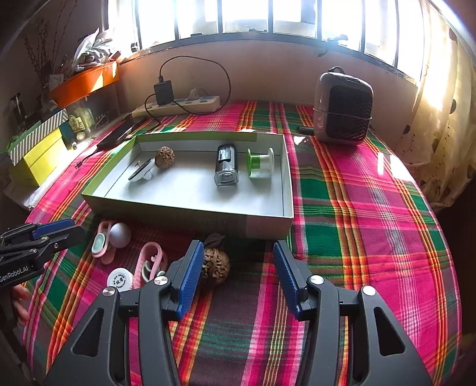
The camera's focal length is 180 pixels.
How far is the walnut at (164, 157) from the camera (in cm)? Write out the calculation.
Actual size: about 3.2 cm
Opposite edges: (159, 168), (170, 147)
Size in pixels = sqrt((170 - 159)^2 + (168 - 147)^2) = 24 px
Depth = focal length * actual size / size in pixels = 180 * 3.2 / 24 = 24.0 cm
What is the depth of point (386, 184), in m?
0.217
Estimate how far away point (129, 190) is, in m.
0.218
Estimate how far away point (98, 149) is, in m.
0.321
